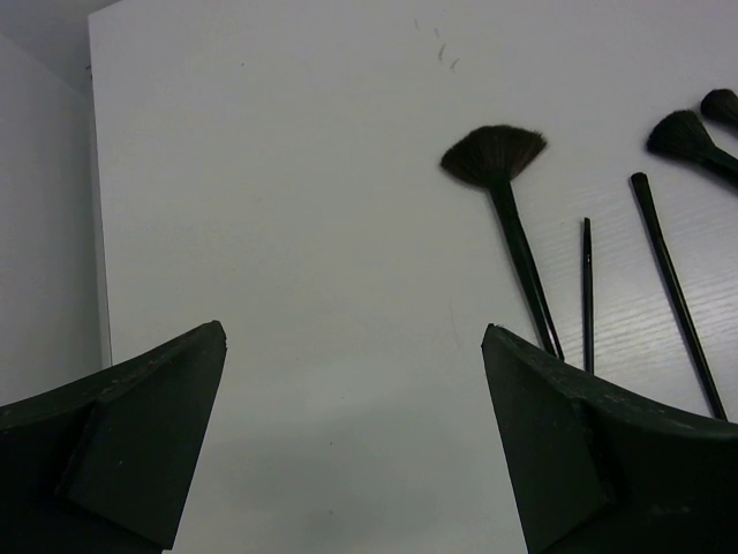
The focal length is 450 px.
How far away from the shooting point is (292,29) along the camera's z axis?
17.00 inches

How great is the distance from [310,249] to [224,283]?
3.19 inches

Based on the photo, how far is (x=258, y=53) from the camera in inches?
17.10

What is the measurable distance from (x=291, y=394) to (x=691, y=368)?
279mm

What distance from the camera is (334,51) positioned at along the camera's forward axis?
0.41m

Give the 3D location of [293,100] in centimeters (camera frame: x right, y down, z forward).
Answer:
(-7.3, -16.2, 41.2)

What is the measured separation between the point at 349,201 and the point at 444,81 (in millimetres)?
130

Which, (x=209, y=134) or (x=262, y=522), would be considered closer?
(x=262, y=522)

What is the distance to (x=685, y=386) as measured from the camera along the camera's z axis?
0.953ft

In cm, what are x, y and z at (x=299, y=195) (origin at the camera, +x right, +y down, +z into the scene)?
(-6.4, -7.0, 38.8)

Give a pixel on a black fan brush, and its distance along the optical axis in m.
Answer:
(496,156), 0.349 m

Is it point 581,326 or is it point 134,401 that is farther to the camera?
point 581,326

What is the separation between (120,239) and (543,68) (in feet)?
1.32

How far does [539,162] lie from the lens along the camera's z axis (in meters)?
0.35

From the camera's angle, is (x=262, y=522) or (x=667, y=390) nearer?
(x=667, y=390)

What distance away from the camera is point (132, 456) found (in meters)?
0.09

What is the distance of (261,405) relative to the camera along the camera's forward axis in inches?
13.87

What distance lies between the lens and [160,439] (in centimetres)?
10.5
